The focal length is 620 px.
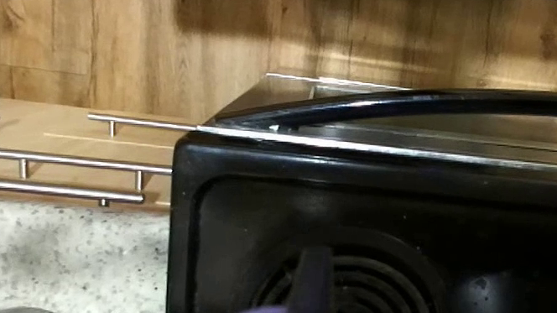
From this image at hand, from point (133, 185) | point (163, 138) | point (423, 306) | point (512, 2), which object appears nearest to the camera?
point (423, 306)

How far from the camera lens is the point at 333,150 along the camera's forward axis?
50.6cm

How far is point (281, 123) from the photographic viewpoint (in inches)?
21.75

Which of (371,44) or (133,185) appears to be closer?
(133,185)

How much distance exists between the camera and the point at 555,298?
49.7 centimetres

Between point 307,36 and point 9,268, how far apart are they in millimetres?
986

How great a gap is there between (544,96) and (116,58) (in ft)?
3.67

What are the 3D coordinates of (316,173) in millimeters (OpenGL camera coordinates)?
(31, -13, -494)

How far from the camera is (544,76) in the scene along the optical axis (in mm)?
1448

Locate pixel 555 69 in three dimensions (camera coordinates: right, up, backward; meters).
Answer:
(0.679, 0.218, -1.447)

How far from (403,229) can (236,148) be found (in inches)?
5.85

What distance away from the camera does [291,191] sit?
49.6cm

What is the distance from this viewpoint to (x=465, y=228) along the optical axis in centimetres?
49.0

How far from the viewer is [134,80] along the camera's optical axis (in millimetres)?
1477

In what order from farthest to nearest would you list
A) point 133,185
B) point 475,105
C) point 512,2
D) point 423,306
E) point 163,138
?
point 512,2, point 163,138, point 133,185, point 475,105, point 423,306

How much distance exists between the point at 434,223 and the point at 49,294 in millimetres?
345

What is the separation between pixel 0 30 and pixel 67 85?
17.2 centimetres

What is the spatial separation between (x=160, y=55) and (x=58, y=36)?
21.8 centimetres

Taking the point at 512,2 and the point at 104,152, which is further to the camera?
the point at 512,2

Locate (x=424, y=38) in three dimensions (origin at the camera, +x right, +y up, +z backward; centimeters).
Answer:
(34.3, 27.8, -143.2)

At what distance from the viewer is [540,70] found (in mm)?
1445

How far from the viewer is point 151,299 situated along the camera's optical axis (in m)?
0.57

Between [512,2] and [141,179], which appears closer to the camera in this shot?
[141,179]
